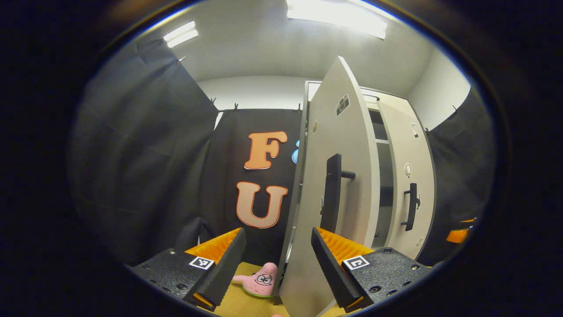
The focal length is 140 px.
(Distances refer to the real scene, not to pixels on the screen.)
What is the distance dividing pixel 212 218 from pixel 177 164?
0.444 m

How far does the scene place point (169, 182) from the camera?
544 millimetres

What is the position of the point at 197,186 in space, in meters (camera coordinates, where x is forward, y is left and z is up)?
(0.758, 0.519, -0.187)

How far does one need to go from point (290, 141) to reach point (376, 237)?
849 millimetres

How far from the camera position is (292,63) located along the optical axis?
4.261 ft

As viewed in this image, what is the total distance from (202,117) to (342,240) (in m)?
1.022

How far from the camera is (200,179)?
2.646 feet

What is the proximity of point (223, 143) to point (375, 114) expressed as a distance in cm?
94.1

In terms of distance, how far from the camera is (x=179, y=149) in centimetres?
62.0

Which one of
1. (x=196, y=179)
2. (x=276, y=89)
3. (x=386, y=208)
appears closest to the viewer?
(x=386, y=208)

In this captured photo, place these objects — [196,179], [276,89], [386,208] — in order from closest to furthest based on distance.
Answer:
[386,208], [196,179], [276,89]

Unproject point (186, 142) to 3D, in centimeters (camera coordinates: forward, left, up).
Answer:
(68.1, 54.6, 12.0)

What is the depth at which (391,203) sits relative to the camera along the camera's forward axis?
51.6 centimetres

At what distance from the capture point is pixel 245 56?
1.185 metres

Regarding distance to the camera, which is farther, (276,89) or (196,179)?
(276,89)

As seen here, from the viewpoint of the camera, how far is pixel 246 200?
2.782 feet

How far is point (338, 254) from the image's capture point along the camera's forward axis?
8.2cm

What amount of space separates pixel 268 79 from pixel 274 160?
1.208m

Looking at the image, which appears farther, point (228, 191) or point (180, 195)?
point (228, 191)

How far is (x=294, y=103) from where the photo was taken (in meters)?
1.289

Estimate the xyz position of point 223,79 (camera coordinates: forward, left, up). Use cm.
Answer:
(147.7, 76.3, 123.0)

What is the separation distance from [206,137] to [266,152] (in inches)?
17.85
